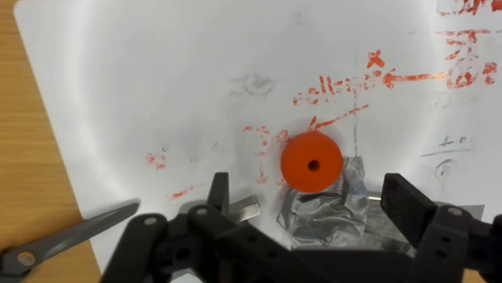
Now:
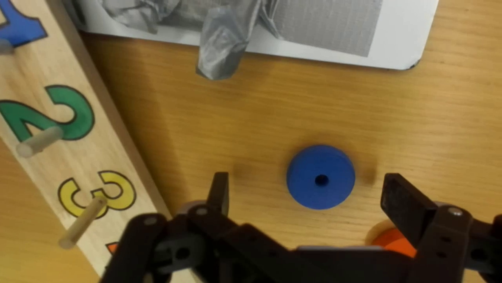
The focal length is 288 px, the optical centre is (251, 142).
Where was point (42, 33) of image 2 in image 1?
out of view
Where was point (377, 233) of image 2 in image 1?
out of view
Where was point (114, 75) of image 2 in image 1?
out of view
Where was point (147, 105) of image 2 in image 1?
out of view
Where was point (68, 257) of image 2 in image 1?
out of view
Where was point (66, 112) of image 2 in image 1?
out of view
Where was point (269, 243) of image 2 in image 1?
on the gripper
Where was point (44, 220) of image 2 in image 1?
out of view
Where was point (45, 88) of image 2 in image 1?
out of view
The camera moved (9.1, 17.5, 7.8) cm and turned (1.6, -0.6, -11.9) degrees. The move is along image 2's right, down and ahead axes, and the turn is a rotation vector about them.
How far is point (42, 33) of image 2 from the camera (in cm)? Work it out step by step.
In image 1: out of view, so can't triangulate
Depth ≈ 12.1 cm
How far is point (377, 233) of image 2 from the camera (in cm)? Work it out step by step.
In image 1: out of view, so can't triangulate
Depth ≈ 17.7 cm
